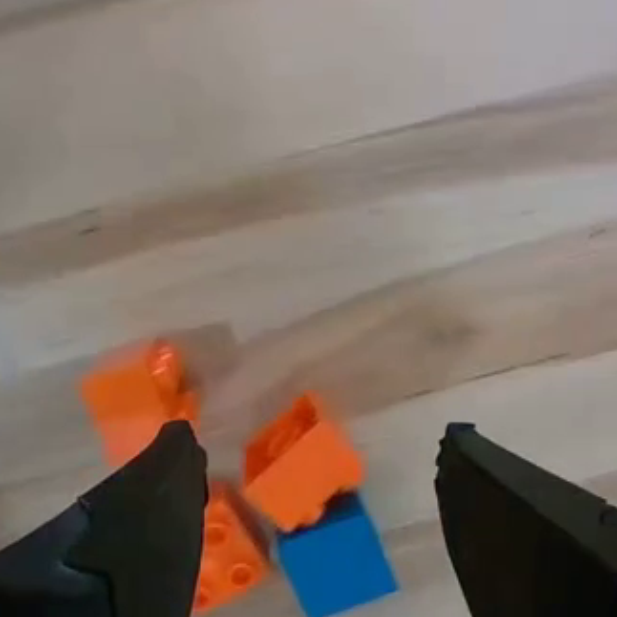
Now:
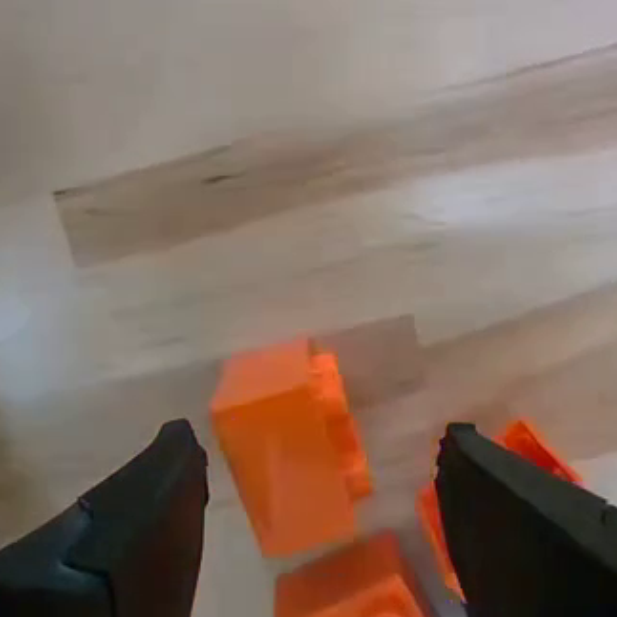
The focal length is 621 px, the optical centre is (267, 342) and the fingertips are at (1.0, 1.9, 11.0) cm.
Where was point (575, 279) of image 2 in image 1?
[339, 292]
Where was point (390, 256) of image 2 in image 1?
[214, 279]
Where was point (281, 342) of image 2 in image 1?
[141, 342]
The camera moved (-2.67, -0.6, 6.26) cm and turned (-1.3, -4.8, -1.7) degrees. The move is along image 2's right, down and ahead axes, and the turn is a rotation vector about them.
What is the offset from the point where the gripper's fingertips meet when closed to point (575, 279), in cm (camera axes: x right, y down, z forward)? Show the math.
In image 1: (339, 292)
Lens distortion: small
Corrected for the turn = (339, 292) rotated by (1.3, 4.8, 1.7) degrees = (394, 280)
Parallax in x = 394 - 575 = -181 px
Pixels from centre = 394 - 267 = 127 px
Depth = (focal length * move right - pixels from centre * move ahead) / parallax = (621 * (-2.67) - 127 * 6.26) / (-181) = (-1658.07 - 795.02) / (-181) = -2453.09 / (-181) = 13.6 cm
Right of the camera = (x - centre x) * depth / focal length = (575 - 267) * 13.6 / 621 = 6.7 cm
Down from the camera = (y - centre y) * depth / focal length = (279 - 342) * 13.6 / 621 = -1.4 cm
From the fingertips = (right, down, depth) - fingertips = (6.7, -1.4, 13.6) - (1.0, 1.9, 11.0) = (5.7, -3.3, 2.6) cm
Between the fingers? no
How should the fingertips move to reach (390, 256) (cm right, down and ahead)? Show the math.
In image 1: (214, 279)
Lens distortion: small
Corrected for the turn = (214, 279) rotated by (1.3, 4.8, 1.7) degrees = (268, 264)
Parallax in x = 268 - 390 = -122 px
Pixels from centre = 268 - 267 = 1 px
Depth = (focal length * move right - pixels from centre * move ahead) / parallax = (621 * (-2.67) - 1 * 6.26) / (-122) = (-1658.07 - 6.26) / (-122) = -1664.33 / (-122) = 13.6 cm
Right of the camera = (x - centre x) * depth / focal length = (390 - 267) * 13.6 / 621 = 2.7 cm
Down from the camera = (y - centre y) * depth / focal length = (256 - 342) * 13.6 / 621 = -1.9 cm
From the fingertips = (right, down, depth) - fingertips = (2.7, -1.9, 13.6) - (1.0, 1.9, 11.0) = (1.7, -3.8, 2.6) cm
Between the fingers? no
